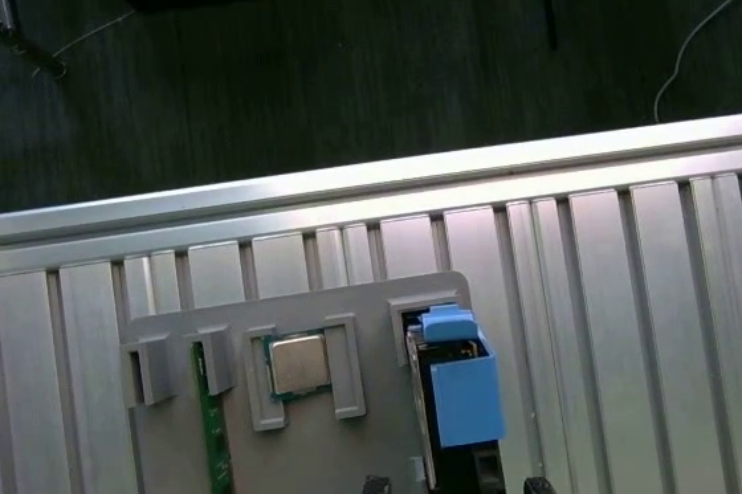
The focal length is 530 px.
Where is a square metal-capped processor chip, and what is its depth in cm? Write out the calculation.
Location: (298, 363)
Opposite edges: (293, 337), (302, 392)
Size in the image = sqrt((302 - 293)**2 + (392 - 337)**2) = 56 px
Actual size ~ 3.2 cm
Depth = focal length * actual size / size in the image = 530 * 3.2 / 56 = 30.3 cm
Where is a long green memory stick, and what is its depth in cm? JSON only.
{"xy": [219, 464], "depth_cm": 29.2}
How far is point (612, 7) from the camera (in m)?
1.168
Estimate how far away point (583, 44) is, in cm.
115.7
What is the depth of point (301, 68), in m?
1.123
